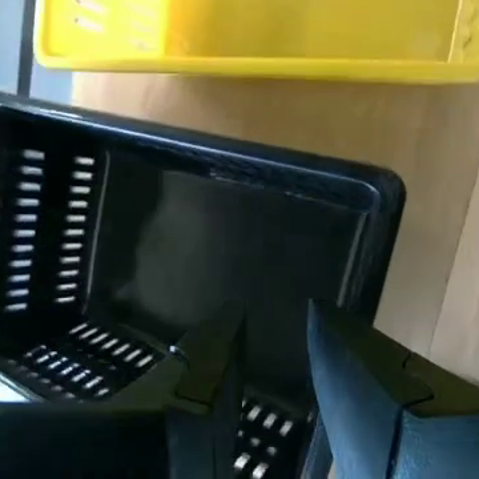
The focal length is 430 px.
Going 0.2 m along the direction the fingers point: short of the black basket seen at (176,253) still? Answer: No
The black basket seen at (176,253) sideways from the fingers: how far? (Unit: meters) Answer: For the black basket seen at (176,253): 0.045 m left.
